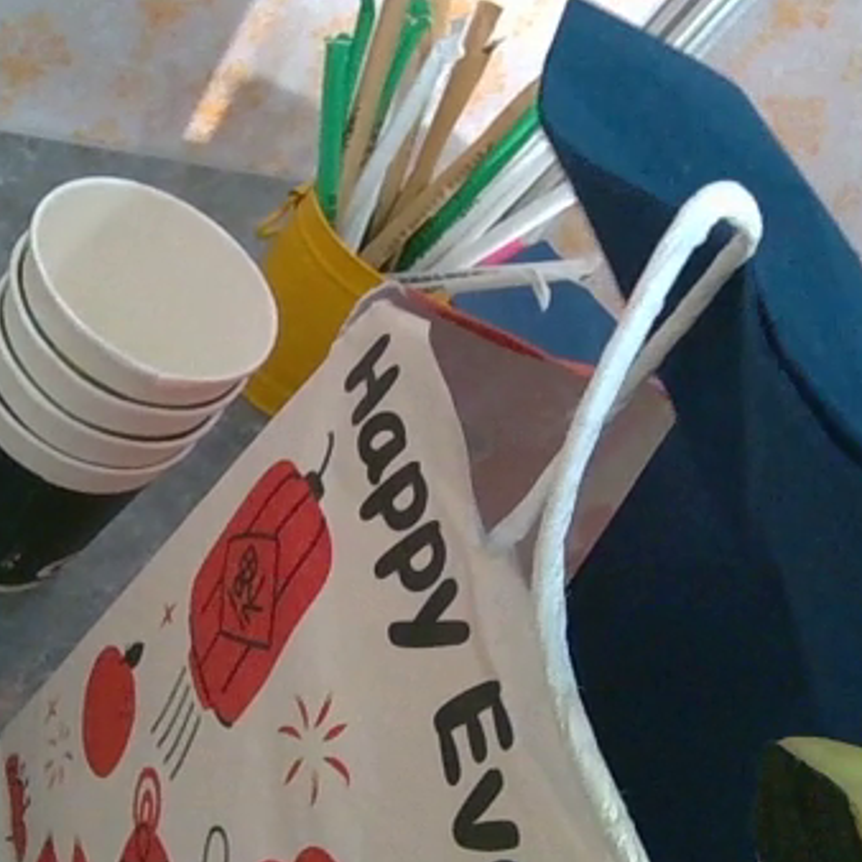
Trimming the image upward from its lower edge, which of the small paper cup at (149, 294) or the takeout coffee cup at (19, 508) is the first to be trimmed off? The takeout coffee cup.
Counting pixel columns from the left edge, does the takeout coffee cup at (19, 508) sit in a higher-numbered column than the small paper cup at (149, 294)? No.
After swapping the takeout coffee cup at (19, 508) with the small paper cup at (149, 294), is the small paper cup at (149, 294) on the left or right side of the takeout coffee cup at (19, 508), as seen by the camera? Left.
